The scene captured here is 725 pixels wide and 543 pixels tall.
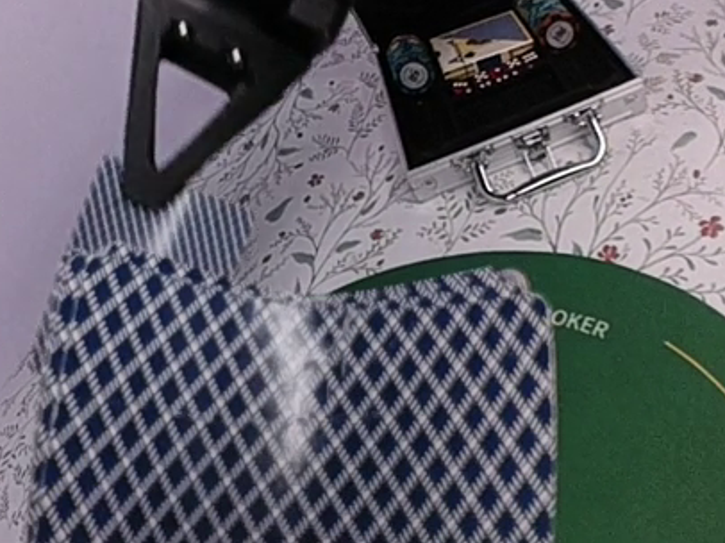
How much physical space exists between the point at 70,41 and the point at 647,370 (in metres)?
0.613

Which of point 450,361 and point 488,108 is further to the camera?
point 488,108

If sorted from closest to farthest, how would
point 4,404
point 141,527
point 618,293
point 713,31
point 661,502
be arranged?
point 141,527
point 661,502
point 618,293
point 713,31
point 4,404

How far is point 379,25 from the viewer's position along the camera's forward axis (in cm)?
57.8

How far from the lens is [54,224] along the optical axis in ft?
1.971

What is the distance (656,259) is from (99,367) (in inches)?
14.82

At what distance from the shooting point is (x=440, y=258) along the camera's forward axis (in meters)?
0.445

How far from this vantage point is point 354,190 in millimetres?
534

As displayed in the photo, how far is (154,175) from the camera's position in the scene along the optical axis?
206mm

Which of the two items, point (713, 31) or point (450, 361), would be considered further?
point (713, 31)

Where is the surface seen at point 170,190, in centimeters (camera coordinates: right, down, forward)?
(-6.8, -2.9, 20.8)

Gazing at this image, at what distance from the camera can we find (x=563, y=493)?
0.307 m

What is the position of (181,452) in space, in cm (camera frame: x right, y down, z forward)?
(-1.9, 2.0, 6.1)

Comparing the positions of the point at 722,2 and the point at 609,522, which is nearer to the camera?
the point at 609,522

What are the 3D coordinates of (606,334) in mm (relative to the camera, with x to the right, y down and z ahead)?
(149, 40, 353)

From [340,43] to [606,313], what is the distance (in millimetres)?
501

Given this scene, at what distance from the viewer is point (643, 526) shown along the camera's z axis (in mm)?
277

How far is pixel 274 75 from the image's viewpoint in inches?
8.03

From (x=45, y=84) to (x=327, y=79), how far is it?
0.316 meters

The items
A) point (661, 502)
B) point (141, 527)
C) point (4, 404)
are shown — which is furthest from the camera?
point (4, 404)

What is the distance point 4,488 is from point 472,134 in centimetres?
52.7

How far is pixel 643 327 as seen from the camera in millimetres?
343

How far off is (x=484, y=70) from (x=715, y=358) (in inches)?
12.87
